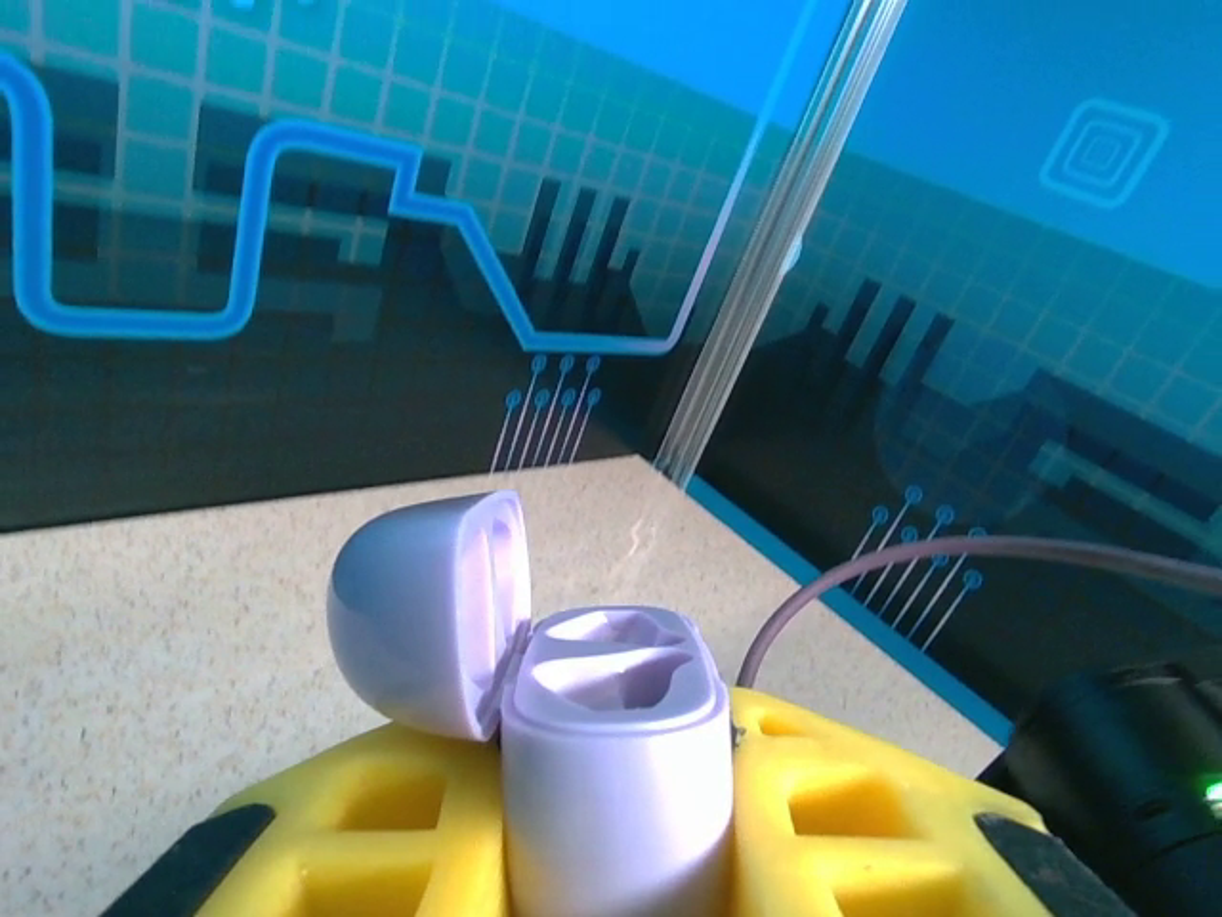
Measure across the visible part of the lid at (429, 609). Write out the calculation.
True size ≈ 2.1 cm
Opposite edges: (429, 503), (429, 730)
Apparent size = 730 - 503 = 227 px
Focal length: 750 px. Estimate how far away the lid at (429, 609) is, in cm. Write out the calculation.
Distance from the camera = focal length * true size / apparent size = 750 * 2.1 / 227 = 6.9 cm
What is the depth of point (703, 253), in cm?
80.2
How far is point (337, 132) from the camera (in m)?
0.49
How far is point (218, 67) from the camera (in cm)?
42.9
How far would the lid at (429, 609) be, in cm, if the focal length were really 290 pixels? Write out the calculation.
Distance from the camera = focal length * true size / apparent size = 290 * 2.1 / 227 = 2.7 cm
